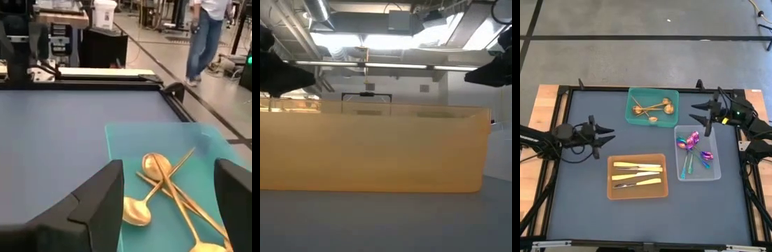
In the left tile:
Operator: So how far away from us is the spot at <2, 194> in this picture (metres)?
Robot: Depth: 0.362 metres.
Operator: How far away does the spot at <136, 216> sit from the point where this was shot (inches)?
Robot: I'd estimate 12.6 inches.
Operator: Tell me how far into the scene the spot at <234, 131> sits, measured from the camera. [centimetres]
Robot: Somewhere near 232.7 centimetres.
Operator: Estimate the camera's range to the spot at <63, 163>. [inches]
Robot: Depth: 16.8 inches.
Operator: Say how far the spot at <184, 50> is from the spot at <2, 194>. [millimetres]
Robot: About 4446 millimetres.
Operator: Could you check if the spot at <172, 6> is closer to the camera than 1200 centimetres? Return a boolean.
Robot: True
